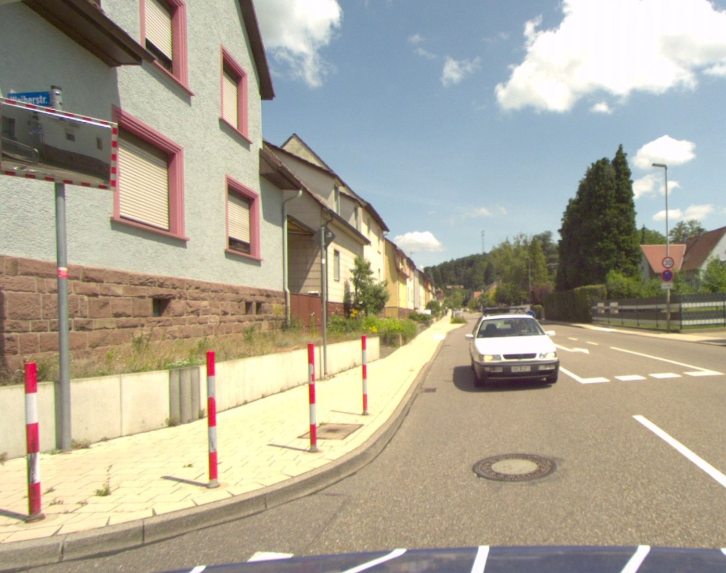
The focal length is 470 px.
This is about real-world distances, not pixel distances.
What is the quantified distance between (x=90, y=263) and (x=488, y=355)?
20.6 feet

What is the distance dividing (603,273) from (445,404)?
1265 inches

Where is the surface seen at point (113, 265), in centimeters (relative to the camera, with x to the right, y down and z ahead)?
(-351, -27, 831)

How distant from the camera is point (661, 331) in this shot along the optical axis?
20.3 meters

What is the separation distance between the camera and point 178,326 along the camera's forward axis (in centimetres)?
981

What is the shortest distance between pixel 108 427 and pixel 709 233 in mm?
56273

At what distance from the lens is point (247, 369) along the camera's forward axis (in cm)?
781

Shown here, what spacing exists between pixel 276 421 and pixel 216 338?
4.11 meters

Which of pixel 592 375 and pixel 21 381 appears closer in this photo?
pixel 21 381

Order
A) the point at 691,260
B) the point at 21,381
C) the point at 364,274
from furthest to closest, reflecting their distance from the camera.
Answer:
the point at 691,260 → the point at 364,274 → the point at 21,381

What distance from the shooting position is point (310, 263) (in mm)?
19218

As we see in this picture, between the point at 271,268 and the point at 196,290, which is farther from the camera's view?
the point at 271,268

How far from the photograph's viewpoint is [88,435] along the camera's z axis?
588 centimetres

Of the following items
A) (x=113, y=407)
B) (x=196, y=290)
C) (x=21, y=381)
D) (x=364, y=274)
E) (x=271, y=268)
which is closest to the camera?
(x=113, y=407)

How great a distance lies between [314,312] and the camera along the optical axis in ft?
59.0

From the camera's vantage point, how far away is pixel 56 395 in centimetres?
593

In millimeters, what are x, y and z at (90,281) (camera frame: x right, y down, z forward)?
(-3573, -40, 7788)

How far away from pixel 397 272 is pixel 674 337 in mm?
28237

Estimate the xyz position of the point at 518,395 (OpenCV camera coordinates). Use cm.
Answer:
(291, 205, 835)

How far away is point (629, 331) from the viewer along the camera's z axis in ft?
71.4

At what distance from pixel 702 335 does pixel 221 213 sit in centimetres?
1868

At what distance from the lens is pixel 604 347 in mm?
15622

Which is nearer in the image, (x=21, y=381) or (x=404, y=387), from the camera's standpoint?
(x=21, y=381)
